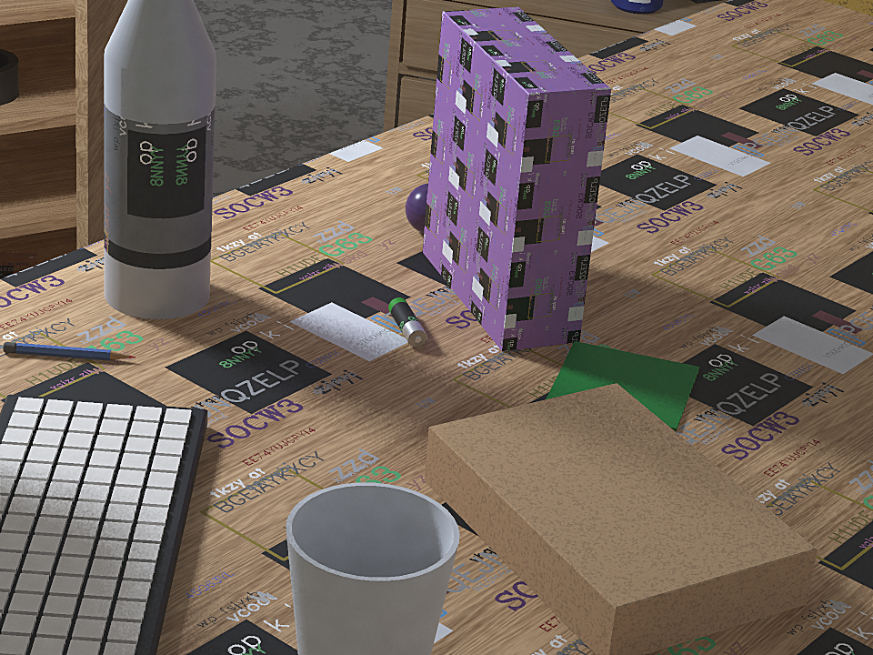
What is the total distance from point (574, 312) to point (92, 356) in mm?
339

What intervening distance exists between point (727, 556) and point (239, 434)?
338 millimetres

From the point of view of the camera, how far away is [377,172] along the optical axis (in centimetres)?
171.9

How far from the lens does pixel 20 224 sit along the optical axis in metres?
2.834

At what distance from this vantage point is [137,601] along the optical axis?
114.9cm

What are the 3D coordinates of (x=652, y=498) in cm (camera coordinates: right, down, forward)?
(12.9, 10.2, 123.4)

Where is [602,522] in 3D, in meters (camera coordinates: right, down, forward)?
(0.097, 0.114, 1.207)

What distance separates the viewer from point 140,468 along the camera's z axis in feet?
4.149

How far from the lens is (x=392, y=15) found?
116.01 inches

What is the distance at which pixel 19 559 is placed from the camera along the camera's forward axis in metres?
1.171

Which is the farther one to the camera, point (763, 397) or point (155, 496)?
point (763, 397)

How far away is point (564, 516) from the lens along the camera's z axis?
3.970ft

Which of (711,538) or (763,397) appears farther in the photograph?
(763,397)

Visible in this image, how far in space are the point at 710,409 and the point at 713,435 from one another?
34 millimetres

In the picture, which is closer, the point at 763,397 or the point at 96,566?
the point at 96,566

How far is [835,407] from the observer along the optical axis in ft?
4.696

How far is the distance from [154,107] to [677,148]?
1.910 ft
